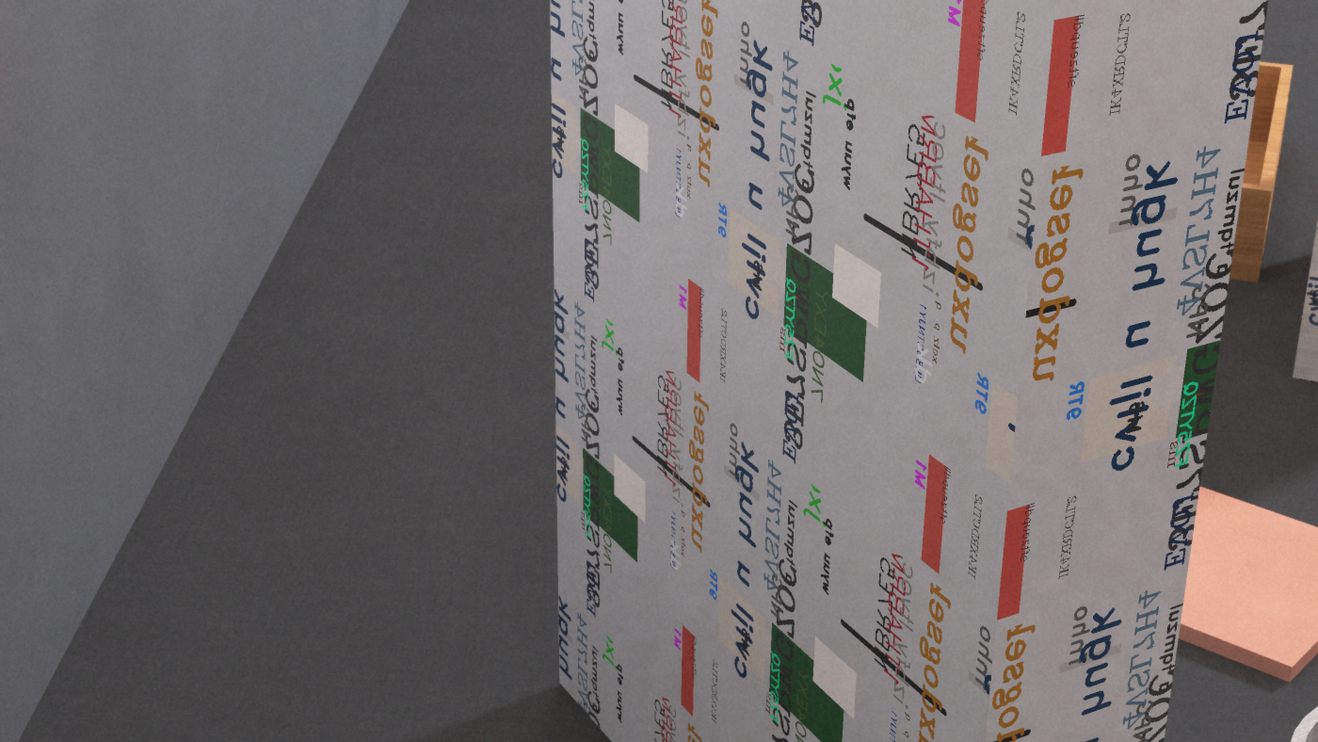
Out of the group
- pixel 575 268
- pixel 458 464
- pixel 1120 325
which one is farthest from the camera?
pixel 458 464

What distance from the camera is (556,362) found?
62.0 cm

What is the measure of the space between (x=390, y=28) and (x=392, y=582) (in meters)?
0.599

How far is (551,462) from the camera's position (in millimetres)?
800

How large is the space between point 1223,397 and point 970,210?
1.509 feet

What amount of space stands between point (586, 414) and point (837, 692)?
0.431 feet

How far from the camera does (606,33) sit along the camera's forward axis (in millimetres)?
548

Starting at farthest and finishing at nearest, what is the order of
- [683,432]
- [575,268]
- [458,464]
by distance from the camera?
1. [458,464]
2. [575,268]
3. [683,432]

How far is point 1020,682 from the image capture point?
45.9 centimetres

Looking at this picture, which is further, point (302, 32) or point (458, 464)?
point (302, 32)

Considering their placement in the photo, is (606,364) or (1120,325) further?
(606,364)

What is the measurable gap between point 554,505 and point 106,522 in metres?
0.157

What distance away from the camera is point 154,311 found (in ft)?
2.548

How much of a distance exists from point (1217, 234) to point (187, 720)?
0.364 metres

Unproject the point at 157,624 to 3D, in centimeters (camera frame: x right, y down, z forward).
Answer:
(-16.4, 8.3, 70.0)

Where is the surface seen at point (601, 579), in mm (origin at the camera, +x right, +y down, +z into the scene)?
(-17, 61, 626)

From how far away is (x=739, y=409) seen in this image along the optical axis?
20.77 inches

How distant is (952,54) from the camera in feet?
1.373

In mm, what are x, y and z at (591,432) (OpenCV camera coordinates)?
(-19, 18, 609)

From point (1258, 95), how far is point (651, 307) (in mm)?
630

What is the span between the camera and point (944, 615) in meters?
0.465

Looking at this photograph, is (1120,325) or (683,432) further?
(683,432)

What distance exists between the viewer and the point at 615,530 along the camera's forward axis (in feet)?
1.999
